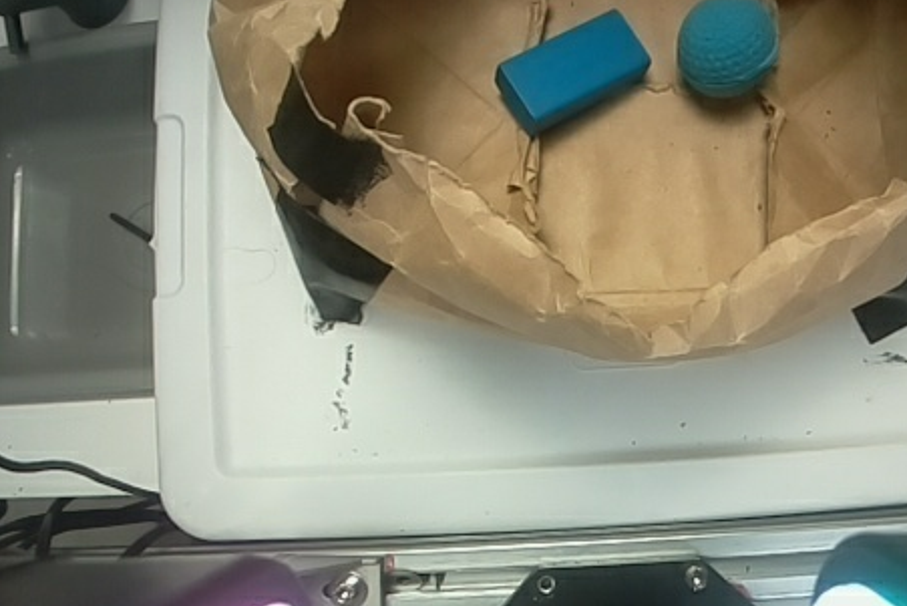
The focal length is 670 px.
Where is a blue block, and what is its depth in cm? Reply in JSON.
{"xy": [570, 71], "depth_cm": 27.4}
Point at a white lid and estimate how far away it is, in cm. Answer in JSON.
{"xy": [596, 427], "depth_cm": 28.0}
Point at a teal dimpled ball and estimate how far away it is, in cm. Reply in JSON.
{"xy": [729, 45], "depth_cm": 25.8}
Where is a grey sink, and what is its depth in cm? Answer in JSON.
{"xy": [35, 212], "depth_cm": 29.9}
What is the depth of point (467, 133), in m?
0.288
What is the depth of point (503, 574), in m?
0.276
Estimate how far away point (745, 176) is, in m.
0.287
